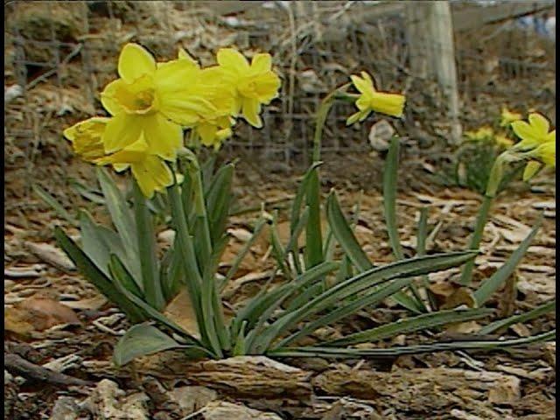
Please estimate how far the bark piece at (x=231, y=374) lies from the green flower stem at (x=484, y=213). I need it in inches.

13.2

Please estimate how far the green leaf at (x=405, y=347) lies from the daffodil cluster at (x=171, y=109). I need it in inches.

11.4

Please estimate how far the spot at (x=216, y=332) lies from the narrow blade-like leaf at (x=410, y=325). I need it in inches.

6.6

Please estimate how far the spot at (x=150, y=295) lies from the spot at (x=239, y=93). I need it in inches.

8.4

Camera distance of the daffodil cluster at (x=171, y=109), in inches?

38.0

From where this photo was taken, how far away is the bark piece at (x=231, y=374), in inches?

39.9

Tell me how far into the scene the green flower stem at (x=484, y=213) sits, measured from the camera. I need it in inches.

47.6

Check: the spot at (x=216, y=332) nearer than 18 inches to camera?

no

